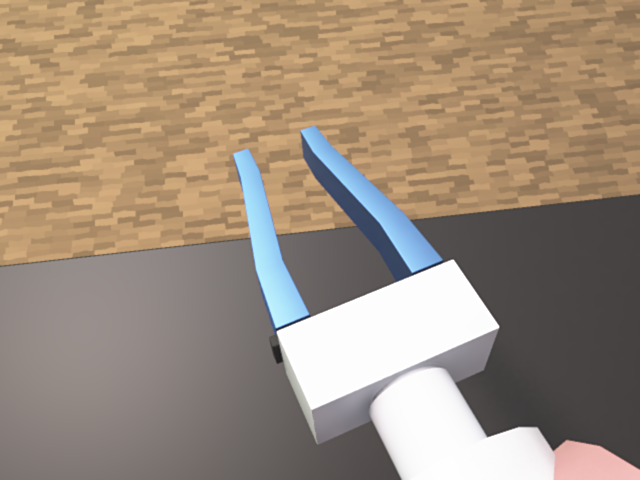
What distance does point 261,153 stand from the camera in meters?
1.473

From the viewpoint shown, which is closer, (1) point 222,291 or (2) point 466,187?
(1) point 222,291

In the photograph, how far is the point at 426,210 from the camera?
4.679 ft

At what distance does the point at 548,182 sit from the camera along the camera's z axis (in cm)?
146.1

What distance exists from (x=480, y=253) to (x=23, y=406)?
0.405 meters

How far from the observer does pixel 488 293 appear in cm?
56.4

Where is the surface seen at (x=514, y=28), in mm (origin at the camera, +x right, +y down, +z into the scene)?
(491, -534, 1631)

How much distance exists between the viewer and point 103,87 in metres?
1.533

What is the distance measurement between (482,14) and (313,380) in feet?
5.138

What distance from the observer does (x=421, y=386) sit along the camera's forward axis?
27.5 cm

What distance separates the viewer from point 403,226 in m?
0.333

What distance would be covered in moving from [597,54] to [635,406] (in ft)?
4.277

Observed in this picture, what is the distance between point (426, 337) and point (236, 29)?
146.2cm

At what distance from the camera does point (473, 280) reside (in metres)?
0.569

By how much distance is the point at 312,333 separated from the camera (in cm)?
29.0

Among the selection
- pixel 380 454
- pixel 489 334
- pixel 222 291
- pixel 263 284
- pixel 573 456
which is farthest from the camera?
pixel 222 291

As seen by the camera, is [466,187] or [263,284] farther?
[466,187]

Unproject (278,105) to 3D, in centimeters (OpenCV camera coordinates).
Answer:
(-9.8, -31.7, 152.4)

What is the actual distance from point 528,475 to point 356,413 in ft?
0.276

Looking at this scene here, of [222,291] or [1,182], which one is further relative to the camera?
[1,182]

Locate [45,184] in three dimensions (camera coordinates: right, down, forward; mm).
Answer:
(-607, -123, 1429)

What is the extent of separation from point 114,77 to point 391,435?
4.764 ft

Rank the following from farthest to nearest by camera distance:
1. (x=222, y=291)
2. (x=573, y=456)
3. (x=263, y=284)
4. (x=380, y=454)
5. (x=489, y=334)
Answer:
1. (x=222, y=291)
2. (x=380, y=454)
3. (x=263, y=284)
4. (x=489, y=334)
5. (x=573, y=456)
